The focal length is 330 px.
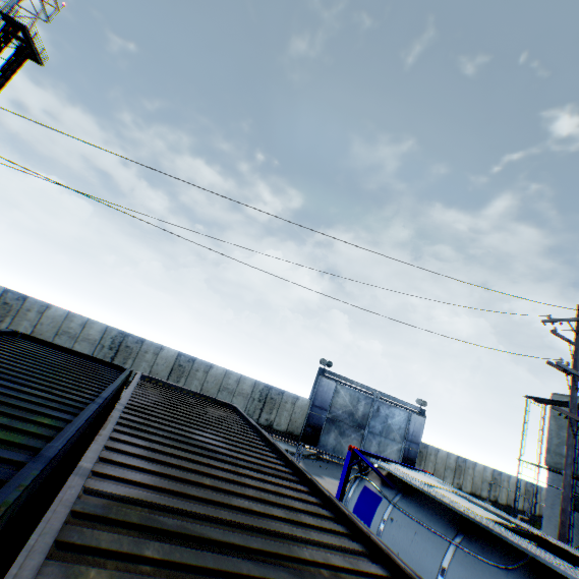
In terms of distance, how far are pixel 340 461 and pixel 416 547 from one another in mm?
22469

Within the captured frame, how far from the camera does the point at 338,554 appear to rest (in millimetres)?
2646

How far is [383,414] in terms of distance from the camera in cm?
2870

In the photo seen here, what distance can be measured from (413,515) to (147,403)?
578 centimetres

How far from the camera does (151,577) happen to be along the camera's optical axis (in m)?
1.62

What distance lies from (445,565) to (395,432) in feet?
83.1

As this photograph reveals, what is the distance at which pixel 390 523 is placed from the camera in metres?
7.08

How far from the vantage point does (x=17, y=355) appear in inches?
212

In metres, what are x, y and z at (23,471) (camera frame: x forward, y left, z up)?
(1.89, 1.47, -1.01)

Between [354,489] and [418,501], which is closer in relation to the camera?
[418,501]

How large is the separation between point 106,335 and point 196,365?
20.6 ft

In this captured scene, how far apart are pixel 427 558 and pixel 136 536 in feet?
20.9

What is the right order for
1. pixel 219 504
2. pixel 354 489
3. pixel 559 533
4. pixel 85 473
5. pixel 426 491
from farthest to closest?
pixel 559 533 → pixel 354 489 → pixel 426 491 → pixel 219 504 → pixel 85 473

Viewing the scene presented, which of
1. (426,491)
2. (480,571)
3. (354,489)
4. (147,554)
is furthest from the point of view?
(354,489)

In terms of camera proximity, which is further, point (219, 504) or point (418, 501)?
point (418, 501)

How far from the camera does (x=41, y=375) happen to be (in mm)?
4608

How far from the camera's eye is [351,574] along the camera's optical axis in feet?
7.89

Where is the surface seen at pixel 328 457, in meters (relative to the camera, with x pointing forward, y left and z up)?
(26.52, -3.15, -13.38)

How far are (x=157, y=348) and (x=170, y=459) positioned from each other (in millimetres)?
21478

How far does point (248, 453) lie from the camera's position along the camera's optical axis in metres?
4.64

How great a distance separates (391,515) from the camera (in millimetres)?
7188

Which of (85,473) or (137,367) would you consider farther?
(137,367)

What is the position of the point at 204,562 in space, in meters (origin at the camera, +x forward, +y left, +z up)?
(1.89, 0.47, -1.51)
